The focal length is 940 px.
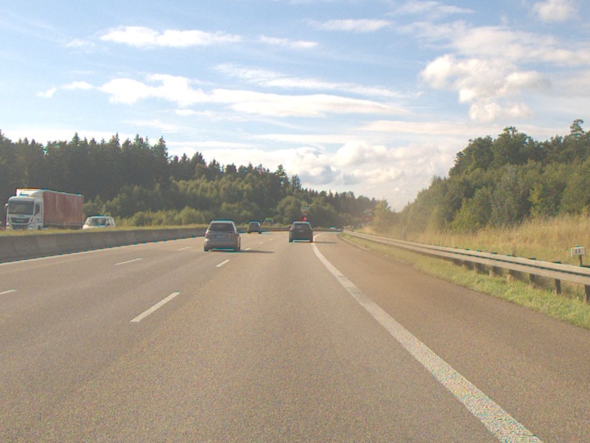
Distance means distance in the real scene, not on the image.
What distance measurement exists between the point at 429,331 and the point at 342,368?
374cm

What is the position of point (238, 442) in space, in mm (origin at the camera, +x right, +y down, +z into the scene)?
(-393, 1457, 6513)

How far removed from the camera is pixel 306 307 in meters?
16.8

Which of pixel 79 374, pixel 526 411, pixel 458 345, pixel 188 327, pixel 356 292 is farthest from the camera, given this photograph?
pixel 356 292

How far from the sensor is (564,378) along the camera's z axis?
369 inches

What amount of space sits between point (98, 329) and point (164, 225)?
6720 cm

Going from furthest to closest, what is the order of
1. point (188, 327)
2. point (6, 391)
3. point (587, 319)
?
1. point (587, 319)
2. point (188, 327)
3. point (6, 391)

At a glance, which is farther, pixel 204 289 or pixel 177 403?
pixel 204 289

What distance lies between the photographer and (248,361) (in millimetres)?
10232

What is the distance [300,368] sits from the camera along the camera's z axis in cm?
972

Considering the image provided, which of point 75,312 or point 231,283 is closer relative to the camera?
point 75,312

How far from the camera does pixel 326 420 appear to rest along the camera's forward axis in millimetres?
7223

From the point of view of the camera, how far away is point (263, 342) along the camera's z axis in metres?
11.9

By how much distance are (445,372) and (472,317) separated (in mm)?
6099

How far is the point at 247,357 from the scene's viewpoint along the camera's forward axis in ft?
34.4

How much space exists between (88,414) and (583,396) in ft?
14.2

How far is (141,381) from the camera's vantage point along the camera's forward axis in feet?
29.1

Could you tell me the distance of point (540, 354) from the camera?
1100cm

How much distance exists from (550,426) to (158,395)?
131 inches

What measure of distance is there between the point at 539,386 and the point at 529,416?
1.51m

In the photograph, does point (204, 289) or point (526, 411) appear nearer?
point (526, 411)

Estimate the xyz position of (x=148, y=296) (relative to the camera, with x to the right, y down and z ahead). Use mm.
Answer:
(-2947, 1438, 18941)

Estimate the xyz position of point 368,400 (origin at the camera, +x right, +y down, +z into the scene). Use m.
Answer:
(0.63, 1.46, 8.06)
